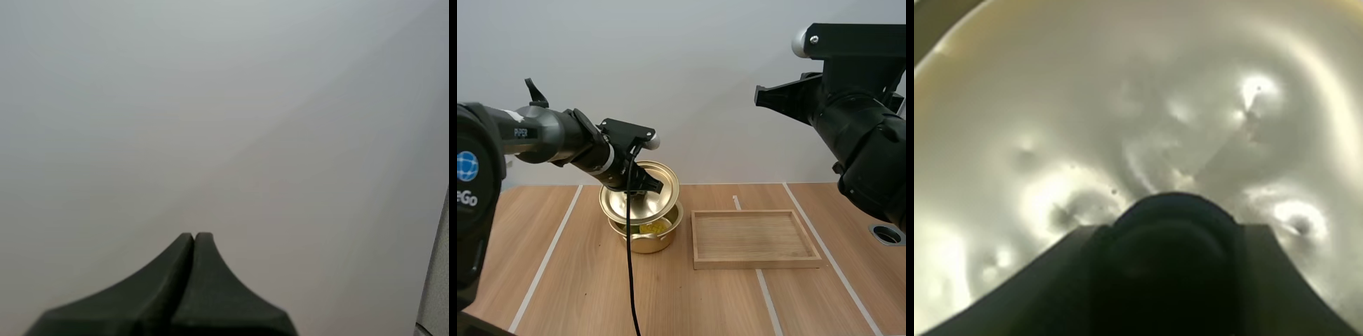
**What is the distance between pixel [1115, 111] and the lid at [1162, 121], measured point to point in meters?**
0.011 meters

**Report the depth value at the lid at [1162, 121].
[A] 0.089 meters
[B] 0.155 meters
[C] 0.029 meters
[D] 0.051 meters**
[B] 0.155 meters

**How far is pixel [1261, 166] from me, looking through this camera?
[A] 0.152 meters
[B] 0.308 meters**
[A] 0.152 meters

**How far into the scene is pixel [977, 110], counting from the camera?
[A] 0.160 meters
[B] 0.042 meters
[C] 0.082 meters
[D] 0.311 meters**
[A] 0.160 meters

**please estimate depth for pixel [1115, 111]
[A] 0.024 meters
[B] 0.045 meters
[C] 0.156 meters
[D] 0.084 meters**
[C] 0.156 meters

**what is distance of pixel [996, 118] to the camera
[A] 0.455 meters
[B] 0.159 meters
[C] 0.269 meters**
[B] 0.159 meters

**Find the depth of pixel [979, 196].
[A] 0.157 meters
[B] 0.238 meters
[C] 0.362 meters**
[A] 0.157 meters

